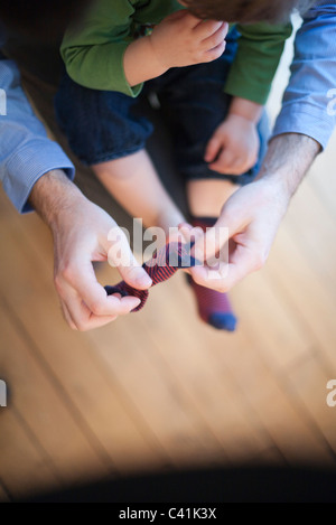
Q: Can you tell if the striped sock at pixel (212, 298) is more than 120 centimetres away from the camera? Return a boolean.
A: False
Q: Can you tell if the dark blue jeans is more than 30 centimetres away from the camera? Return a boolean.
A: True
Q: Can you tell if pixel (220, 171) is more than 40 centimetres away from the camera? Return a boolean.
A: True
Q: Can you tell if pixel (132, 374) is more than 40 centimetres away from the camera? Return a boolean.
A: True
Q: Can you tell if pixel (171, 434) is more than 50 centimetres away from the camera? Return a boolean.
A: True
